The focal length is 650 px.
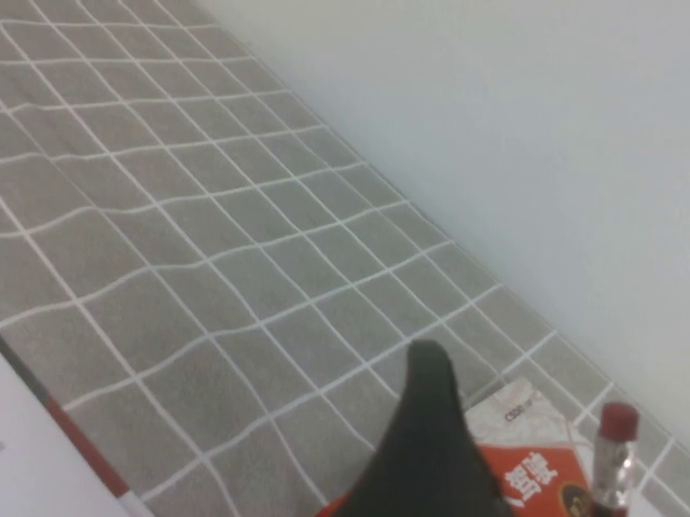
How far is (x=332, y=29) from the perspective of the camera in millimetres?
506

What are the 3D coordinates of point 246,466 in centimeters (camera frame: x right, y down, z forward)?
(-3.7, 8.3, 26.9)

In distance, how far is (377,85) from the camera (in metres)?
0.494

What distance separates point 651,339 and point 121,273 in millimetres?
322

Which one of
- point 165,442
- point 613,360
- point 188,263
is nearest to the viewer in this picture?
point 165,442

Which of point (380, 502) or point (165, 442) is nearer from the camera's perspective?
point (380, 502)

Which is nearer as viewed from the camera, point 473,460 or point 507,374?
point 473,460

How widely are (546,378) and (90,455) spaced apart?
26.8 centimetres

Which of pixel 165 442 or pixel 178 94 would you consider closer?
pixel 165 442

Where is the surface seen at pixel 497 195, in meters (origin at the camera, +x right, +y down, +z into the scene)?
(0.113, -0.049, 0.457)

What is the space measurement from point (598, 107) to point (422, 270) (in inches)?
5.77

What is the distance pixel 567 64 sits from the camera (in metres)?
0.403

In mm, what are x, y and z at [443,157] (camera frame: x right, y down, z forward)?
(78, -79, 476)

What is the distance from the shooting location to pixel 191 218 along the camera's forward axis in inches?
14.32

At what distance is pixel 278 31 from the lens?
1.771 feet

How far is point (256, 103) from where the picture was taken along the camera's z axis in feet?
1.627

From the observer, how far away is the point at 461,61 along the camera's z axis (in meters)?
0.447

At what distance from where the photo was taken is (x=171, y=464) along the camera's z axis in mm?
257

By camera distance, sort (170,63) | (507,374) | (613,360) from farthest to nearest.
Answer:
(170,63)
(613,360)
(507,374)

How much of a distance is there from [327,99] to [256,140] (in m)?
0.098

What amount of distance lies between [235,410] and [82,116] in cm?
21.0

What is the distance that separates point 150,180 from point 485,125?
0.743ft

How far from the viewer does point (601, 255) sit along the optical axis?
0.424 m
